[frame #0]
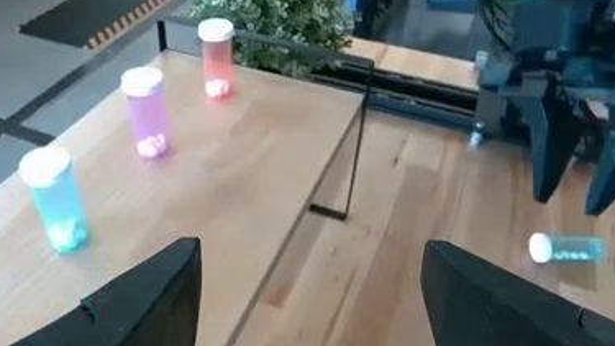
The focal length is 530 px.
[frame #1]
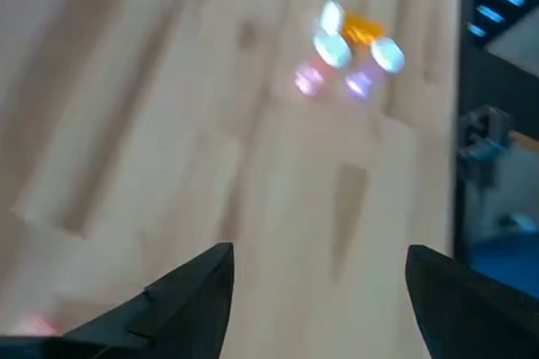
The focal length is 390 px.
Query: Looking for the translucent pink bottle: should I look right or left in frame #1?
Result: Right.
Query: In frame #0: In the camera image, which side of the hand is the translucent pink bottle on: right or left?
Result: Left.
